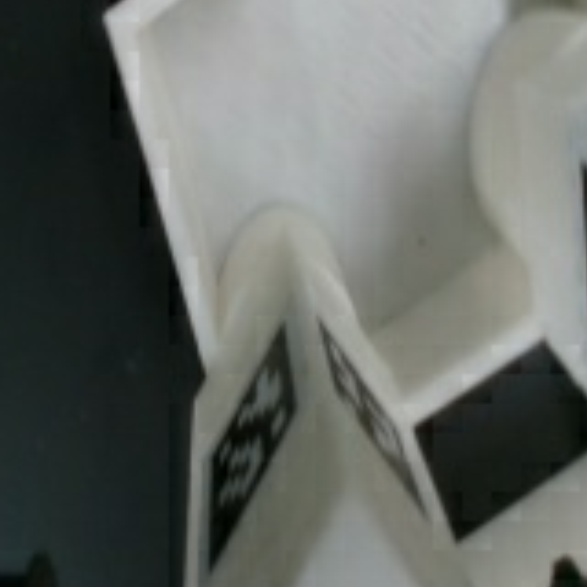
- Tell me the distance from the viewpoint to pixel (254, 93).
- Looks like 6 in.
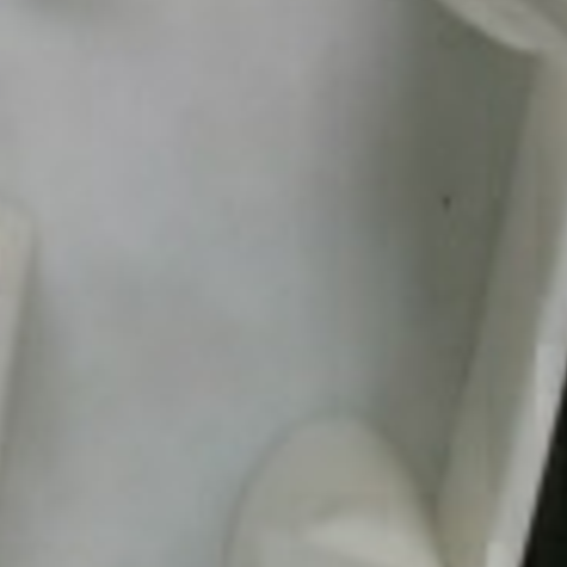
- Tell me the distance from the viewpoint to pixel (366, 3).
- Looks like 6 in.
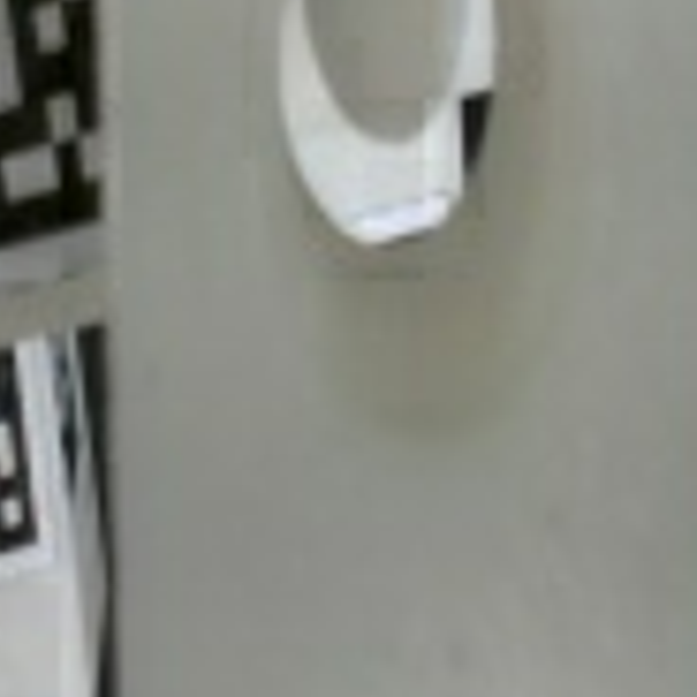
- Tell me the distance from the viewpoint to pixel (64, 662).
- Looks like 8 in.
